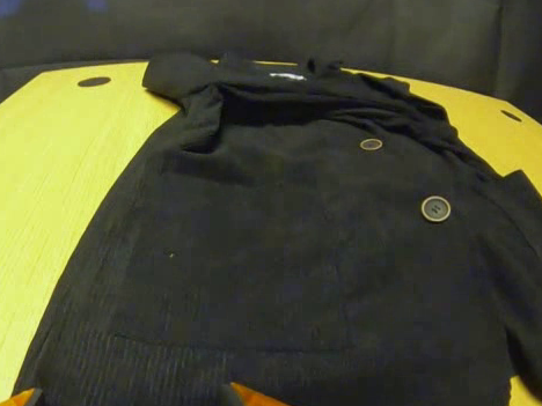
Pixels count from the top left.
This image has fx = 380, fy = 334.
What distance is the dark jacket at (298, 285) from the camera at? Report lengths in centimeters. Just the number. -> 19.3
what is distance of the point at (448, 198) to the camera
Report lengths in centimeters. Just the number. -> 28.0
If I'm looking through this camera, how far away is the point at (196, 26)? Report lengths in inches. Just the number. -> 28.9
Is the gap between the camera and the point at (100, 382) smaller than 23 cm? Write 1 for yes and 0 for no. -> 1
